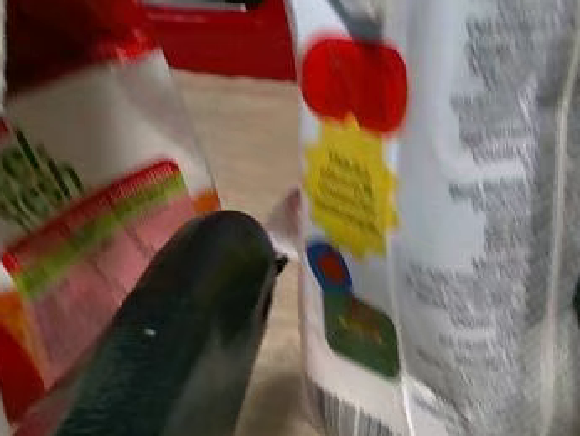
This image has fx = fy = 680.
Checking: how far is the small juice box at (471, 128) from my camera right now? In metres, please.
The small juice box at (471, 128) sits about 0.078 metres away.

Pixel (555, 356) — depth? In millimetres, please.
Maybe 93 millimetres.

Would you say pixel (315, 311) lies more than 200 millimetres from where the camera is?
No.

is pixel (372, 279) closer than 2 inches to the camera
No.

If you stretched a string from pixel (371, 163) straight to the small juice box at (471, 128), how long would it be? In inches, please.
roughly 0.6 inches

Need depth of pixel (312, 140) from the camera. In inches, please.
Looks like 3.8 inches.

